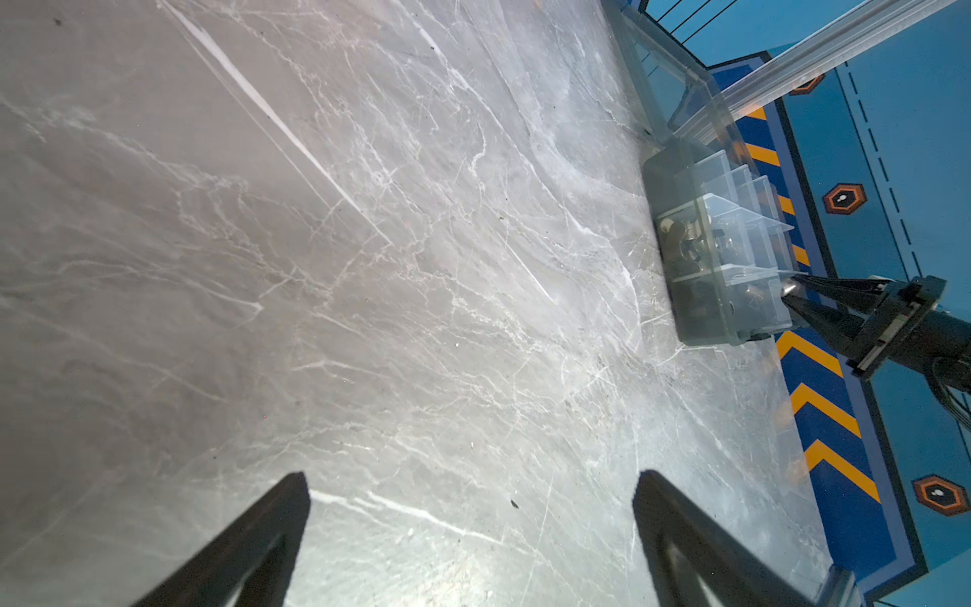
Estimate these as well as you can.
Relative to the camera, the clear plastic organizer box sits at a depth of 33 cm.
